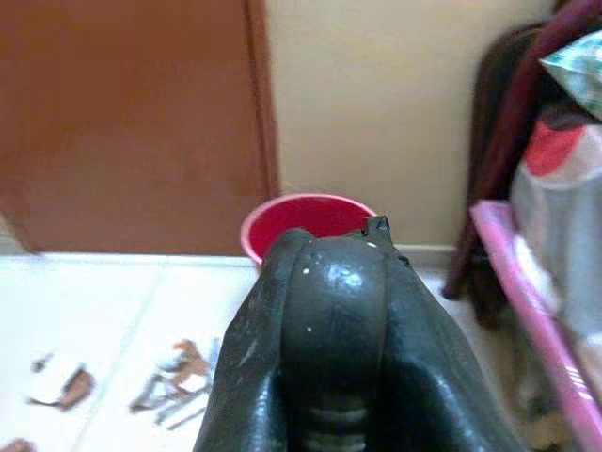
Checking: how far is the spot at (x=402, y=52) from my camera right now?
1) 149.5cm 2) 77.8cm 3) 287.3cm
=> 2) 77.8cm
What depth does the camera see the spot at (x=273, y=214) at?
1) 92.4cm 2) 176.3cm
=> 1) 92.4cm
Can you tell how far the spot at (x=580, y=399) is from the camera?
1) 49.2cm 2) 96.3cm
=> 1) 49.2cm
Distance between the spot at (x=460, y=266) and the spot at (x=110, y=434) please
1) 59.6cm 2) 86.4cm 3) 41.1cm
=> 2) 86.4cm
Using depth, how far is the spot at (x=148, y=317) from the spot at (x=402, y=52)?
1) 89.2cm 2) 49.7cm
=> 1) 89.2cm
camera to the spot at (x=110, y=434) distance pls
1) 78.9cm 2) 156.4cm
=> 1) 78.9cm
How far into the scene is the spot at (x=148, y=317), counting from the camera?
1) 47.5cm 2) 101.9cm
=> 2) 101.9cm
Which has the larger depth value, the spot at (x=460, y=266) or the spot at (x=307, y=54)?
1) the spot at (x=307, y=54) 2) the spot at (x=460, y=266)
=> 2) the spot at (x=460, y=266)
